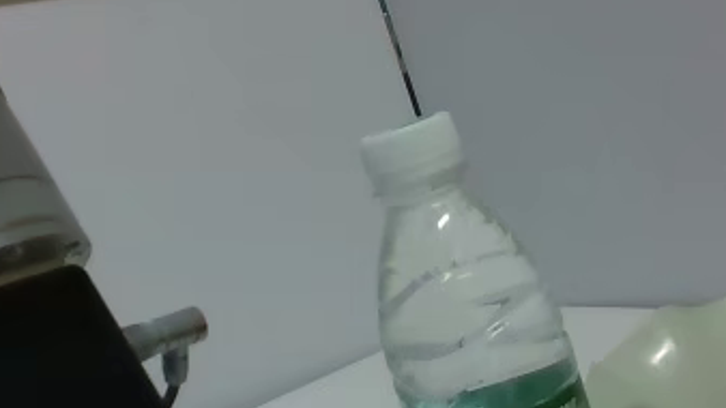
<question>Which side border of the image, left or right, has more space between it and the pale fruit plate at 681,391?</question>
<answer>left</answer>
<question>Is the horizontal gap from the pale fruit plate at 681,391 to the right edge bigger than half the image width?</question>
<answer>no</answer>
